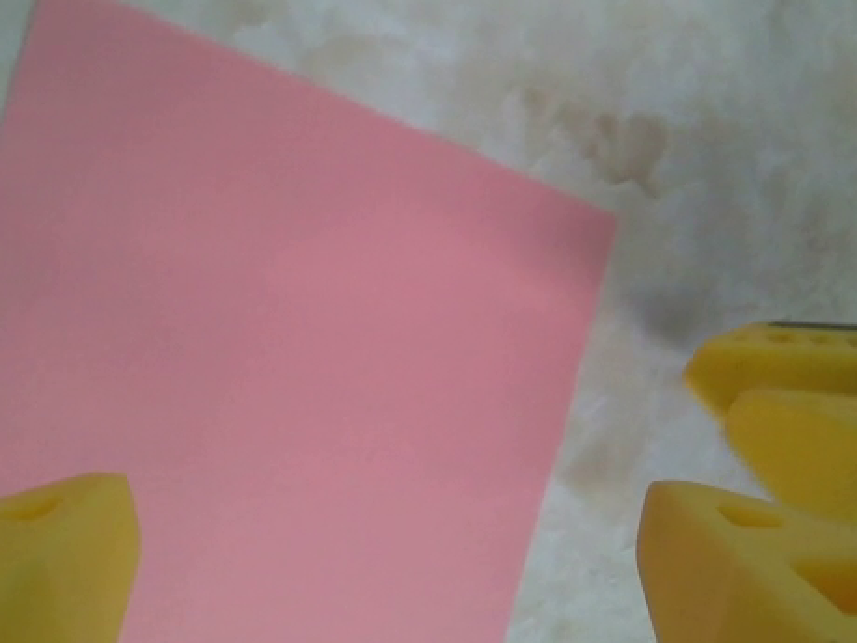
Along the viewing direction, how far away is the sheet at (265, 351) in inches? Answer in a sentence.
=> The sheet sits about 7.1 inches away.
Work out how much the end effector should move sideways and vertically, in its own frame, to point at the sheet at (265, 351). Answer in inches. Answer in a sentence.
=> Move the gripper 1.2 inches to the left and 1.2 inches down.
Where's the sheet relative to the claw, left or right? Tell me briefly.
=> Looks like left.
